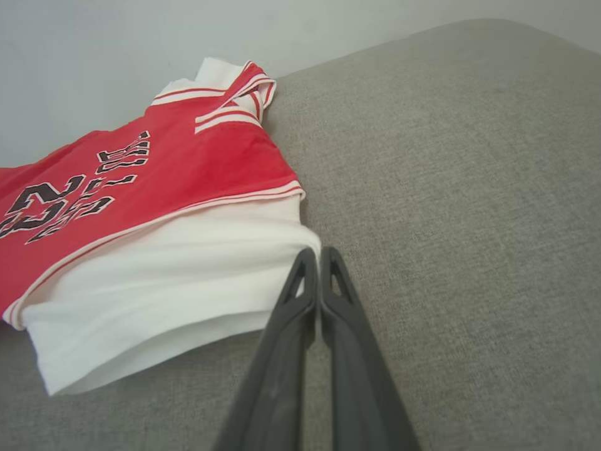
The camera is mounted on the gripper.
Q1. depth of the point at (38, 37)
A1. 523 millimeters

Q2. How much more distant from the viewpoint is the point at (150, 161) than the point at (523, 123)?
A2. 93 millimeters

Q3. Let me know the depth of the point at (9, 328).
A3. 205 millimeters

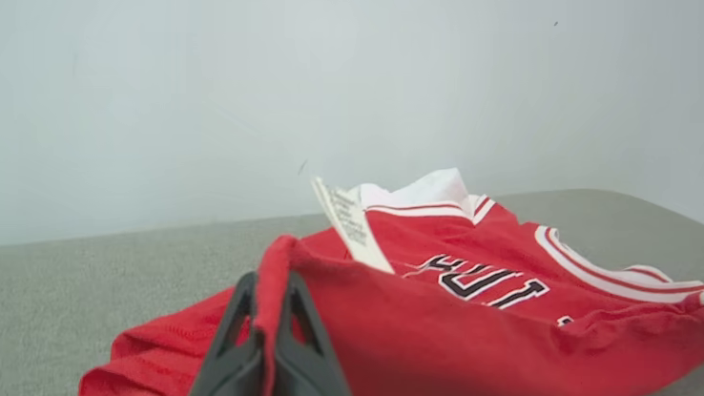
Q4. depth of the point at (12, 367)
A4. 199 millimeters

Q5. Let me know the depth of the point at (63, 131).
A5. 473 millimeters

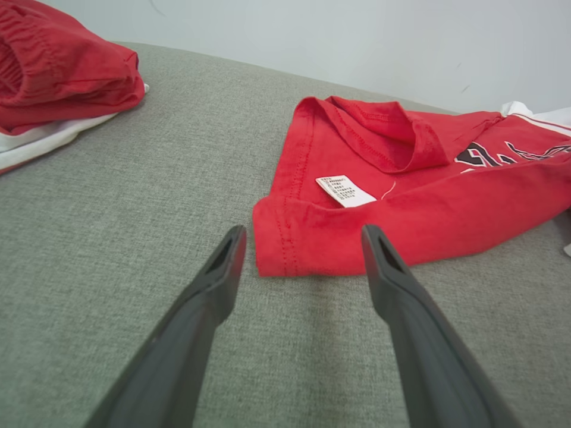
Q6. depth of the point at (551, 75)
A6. 489 millimeters

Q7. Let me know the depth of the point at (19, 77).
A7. 150 millimeters

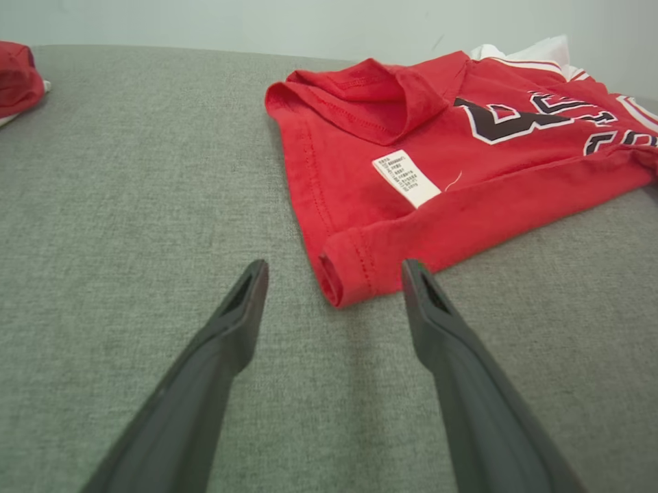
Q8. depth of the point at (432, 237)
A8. 159 millimeters

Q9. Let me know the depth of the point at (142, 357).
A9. 121 millimeters

